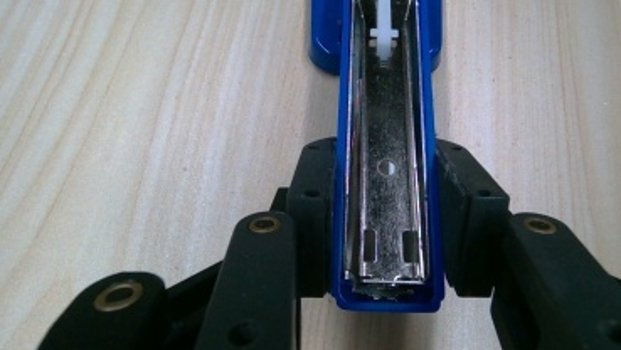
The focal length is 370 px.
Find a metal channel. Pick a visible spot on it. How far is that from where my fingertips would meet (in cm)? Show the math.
Where the fingertips would meet: pixel (389, 176), depth: about 11.2 cm
Metal channel: pixel (387, 222), depth: about 8.7 cm
Ahead = object depth - fingertip depth = 8.7 - 11.2 = -2.5 cm
Right of the fingertips: about -0.3 cm
Down from the fingertips: about 1.1 cm
Straight-line distance = sqrt(ahead^2 + right^2 + down^2) = sqrt((-2.5)^2 + (-0.3)^2 + 1.1^2) = 2.7 cm
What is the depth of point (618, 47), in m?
0.15
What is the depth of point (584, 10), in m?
0.15
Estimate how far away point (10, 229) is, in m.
0.12
